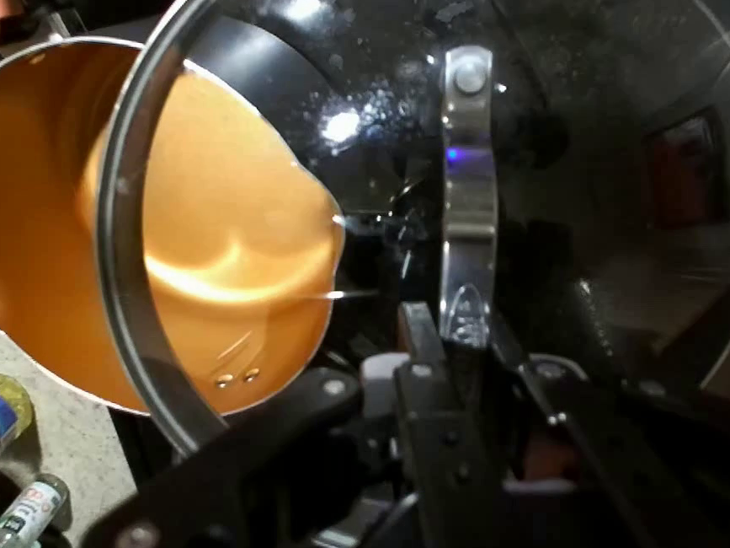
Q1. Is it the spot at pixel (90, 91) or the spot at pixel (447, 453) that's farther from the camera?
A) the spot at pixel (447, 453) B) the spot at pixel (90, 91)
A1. B

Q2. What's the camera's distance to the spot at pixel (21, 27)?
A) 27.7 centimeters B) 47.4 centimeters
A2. A

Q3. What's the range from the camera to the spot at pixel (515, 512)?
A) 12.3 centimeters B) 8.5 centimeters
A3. B

